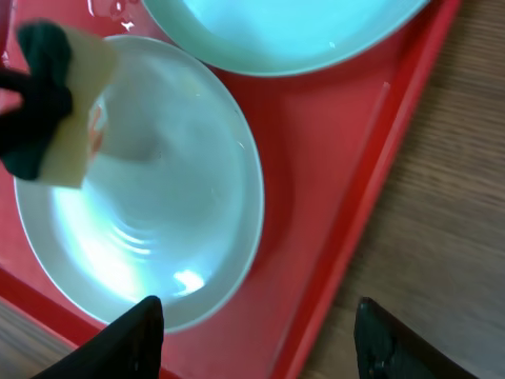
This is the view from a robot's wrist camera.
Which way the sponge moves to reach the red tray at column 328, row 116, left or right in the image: right.
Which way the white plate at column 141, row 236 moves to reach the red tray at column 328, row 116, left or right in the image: right.
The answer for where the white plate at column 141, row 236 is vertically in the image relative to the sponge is down.
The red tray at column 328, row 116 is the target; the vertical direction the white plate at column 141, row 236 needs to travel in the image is up.
